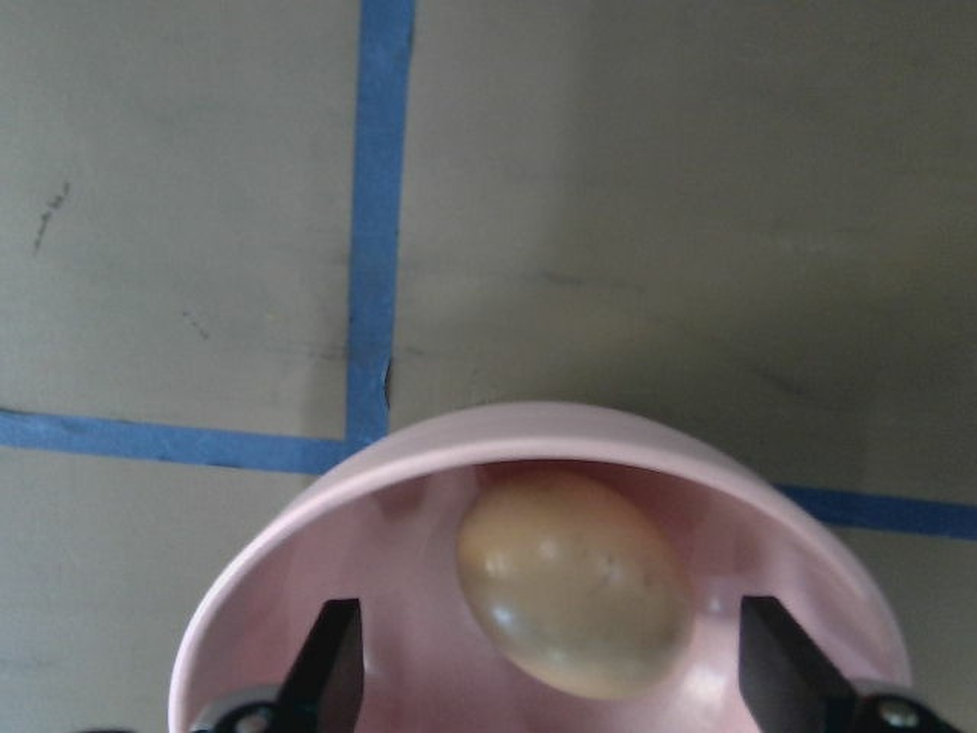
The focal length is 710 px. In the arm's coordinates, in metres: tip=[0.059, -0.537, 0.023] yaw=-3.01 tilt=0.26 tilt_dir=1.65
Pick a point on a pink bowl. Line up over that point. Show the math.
Pink bowl: pixel (368, 533)
Spot straight below the gripper: (547, 622)
Error right in the image ≈ -0.041 m
Error up in the image ≈ 0.022 m
Image right, in the arm's axes = (cos(yaw), sin(yaw)) = (cos(-3.01), sin(-3.01)) = (-0.991, -0.131)
Image up, in the arm's axes = (-sin(yaw), cos(yaw)) = (0.131, -0.991)
Move = error right * image right + error up * image up = -0.041 * (-0.991, -0.131) + 0.022 * (0.131, -0.991) = (0.044, -0.016) m
New position = tip + move = (0.059, -0.537) + (0.044, -0.016) = (0.103, -0.553) m
Distance to move = sqrt(0.044^2 + (-0.016)^2) = 0.047 m
Lined up before the move (within 0.02 m)? 0.047 >= 0.02, so no
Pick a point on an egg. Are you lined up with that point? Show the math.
Egg: pixel (574, 584)
Spot straight below the gripper: (547, 622)
Error right in the image ≈ 0.004 m
Error up in the image ≈ 0.018 m
Image right, in the arm's axes = (cos(yaw), sin(yaw)) = (cos(-3.01), sin(-3.01)) = (-0.991, -0.131)
Image up, in the arm's axes = (-sin(yaw), cos(yaw)) = (0.131, -0.991)
Move = error right * image right + error up * image up = 0.004 * (-0.991, -0.131) + 0.018 * (0.131, -0.991) = (-0.002, -0.018) m
New position = tip + move = (0.059, -0.537) + (-0.002, -0.018) = (0.057, -0.555) m
Distance to move = sqrt((-0.002)^2 + (-0.018)^2) = 0.018 m
Lined up (within 0.02 m)? 0.018 < 0.02, so yes
